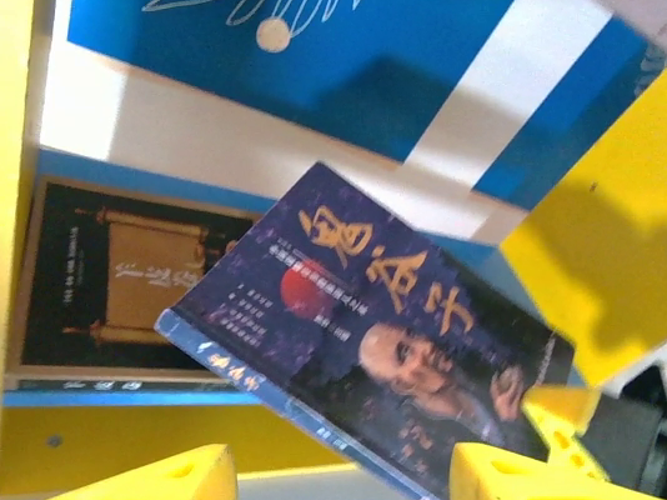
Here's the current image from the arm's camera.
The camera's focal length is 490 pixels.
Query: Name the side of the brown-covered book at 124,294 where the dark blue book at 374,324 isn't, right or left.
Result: Left
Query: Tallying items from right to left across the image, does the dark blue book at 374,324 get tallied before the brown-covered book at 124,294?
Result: Yes
